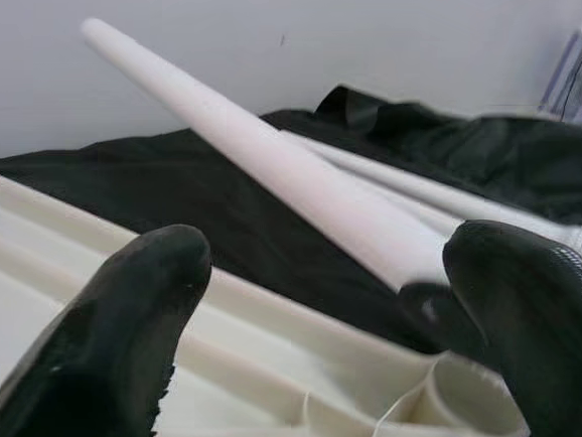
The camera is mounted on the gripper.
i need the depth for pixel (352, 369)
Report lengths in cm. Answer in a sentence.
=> Pixel (352, 369) lies at roughly 24.1 cm from the camera.
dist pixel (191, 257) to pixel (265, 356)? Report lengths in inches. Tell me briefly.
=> Straight-line distance, pixel (191, 257) to pixel (265, 356): 6.7 in.
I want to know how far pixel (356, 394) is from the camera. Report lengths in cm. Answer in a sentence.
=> Along the camera's viewing axis, pixel (356, 394) is 22.9 cm out.
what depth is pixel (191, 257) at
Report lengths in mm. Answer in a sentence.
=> Along the camera's viewing axis, pixel (191, 257) is 86 mm out.
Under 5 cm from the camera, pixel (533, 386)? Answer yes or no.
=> no
